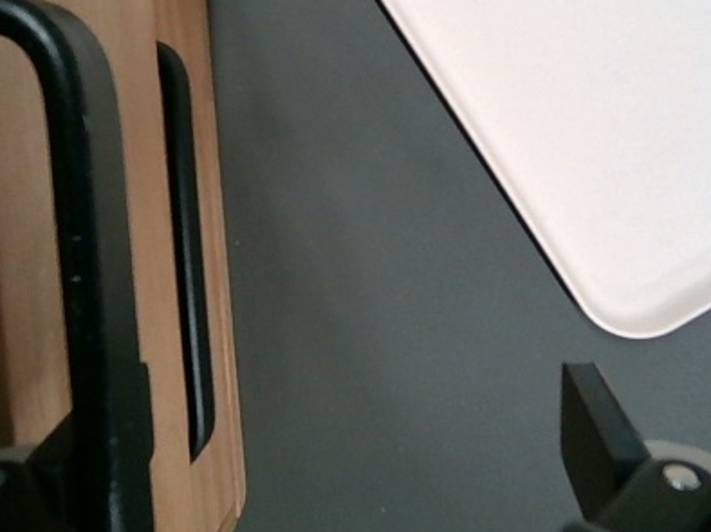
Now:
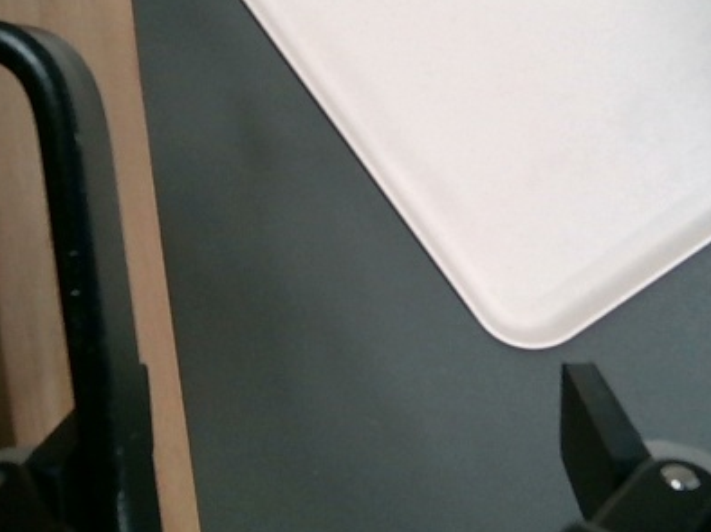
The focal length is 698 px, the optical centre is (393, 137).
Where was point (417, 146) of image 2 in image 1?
[528, 128]
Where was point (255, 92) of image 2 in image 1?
[365, 64]
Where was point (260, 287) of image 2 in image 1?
[357, 261]
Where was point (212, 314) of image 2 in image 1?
[306, 286]
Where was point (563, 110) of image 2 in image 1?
[681, 99]
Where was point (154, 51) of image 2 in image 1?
[263, 16]
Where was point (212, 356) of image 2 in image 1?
[303, 327]
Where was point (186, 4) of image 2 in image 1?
out of view
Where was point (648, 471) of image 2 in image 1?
on the gripper
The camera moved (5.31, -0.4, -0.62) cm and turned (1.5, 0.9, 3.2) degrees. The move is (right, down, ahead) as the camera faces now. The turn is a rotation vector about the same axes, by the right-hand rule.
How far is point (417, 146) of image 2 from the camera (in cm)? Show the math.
In image 1: (528, 128)
Lens distortion: small
With the camera's turn undone = (528, 128) rotated by (-1.5, -0.9, -3.2) degrees = (516, 139)
Parallax in x = 516 - 417 = 99 px
Pixels from centre = 516 - 393 = 123 px
Depth = (focal length * move right - pixels from centre * move ahead) / parallax = (698 * 5.31 - 123 * (-0.62)) / 99 = (3706.38 - (-76.26)) / 99 = 3782.64 / 99 = 38.2 cm
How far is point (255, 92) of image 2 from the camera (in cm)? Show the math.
In image 1: (365, 64)
Lens distortion: small
With the camera's turn undone = (365, 64) rotated by (-1.5, -0.9, -3.2) degrees = (351, 84)
Parallax in x = 351 - 255 = 96 px
Pixels from centre = 351 - 393 = -42 px
Depth = (focal length * move right - pixels from centre * move ahead) / parallax = (698 * 5.31 - (-42) * (-0.62)) / 96 = (3706.38 - 26.04) / 96 = 3680.34 / 96 = 38.3 cm
